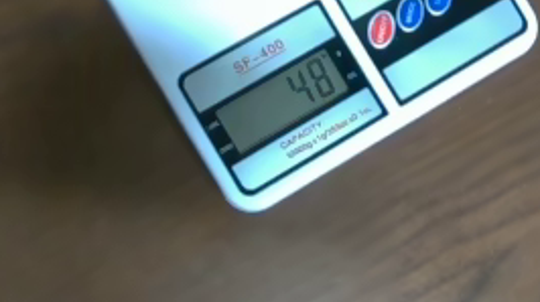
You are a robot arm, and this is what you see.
Operator: Is the display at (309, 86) less than 4cm wide from edge to edge?
Robot: yes
Operator: Relative to the white scale at (313, 31), is the display up or down in the image?
Robot: down
